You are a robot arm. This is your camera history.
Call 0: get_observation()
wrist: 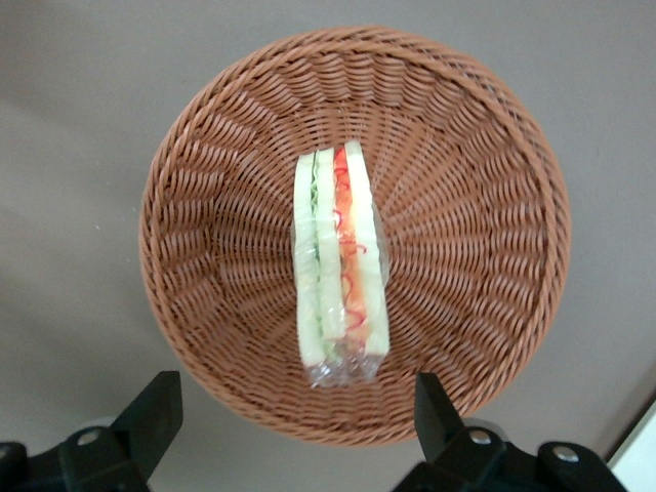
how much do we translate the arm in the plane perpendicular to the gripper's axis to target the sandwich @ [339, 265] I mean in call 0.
right: 1.8 centimetres, up: 3.4 centimetres
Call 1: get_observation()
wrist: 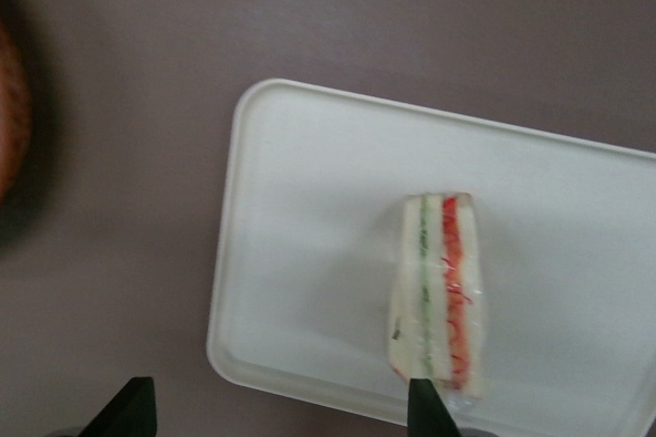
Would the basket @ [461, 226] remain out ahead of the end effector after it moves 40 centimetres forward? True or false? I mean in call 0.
false
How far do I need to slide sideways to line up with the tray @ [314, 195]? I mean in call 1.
right: 1.1 centimetres
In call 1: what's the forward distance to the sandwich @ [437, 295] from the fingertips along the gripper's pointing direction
12.0 centimetres
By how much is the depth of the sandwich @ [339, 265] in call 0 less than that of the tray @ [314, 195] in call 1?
11.7 centimetres
